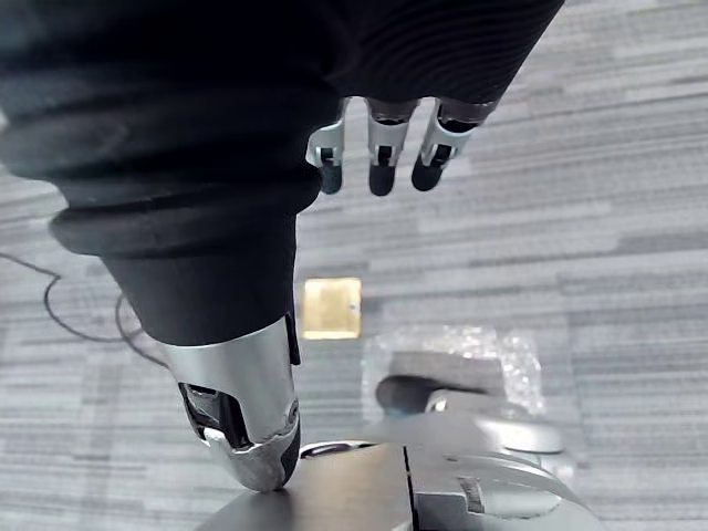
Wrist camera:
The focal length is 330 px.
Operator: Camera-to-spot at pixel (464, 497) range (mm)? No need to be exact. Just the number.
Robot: 123
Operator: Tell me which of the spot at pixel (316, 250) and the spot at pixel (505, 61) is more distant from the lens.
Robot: spot at pixel (316, 250)
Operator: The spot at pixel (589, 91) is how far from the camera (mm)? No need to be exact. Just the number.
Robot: 609
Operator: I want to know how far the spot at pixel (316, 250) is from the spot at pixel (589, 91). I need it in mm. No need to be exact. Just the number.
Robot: 583
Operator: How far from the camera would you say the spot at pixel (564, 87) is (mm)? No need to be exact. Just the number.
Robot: 621
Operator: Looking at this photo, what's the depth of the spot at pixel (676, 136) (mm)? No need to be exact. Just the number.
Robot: 557
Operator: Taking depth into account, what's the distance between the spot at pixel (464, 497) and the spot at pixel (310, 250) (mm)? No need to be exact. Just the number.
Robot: 570
